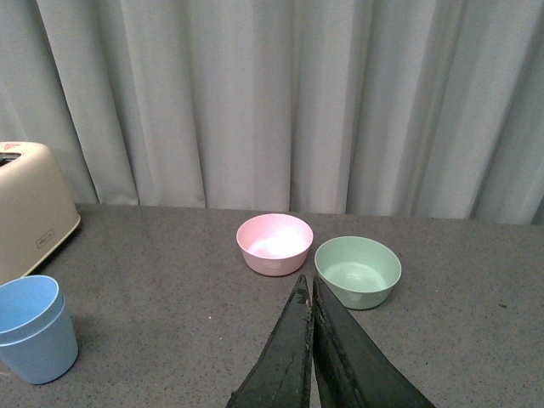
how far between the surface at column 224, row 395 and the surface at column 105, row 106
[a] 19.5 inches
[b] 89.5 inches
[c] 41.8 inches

a

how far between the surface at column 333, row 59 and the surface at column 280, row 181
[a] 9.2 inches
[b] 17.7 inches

a

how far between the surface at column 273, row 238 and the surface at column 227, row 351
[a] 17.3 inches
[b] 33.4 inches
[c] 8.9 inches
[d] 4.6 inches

c

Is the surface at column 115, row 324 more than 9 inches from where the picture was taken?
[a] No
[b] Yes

b

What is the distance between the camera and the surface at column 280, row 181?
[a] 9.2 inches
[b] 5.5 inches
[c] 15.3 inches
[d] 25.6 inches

d

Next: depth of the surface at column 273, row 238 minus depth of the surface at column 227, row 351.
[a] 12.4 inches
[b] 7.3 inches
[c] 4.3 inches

b

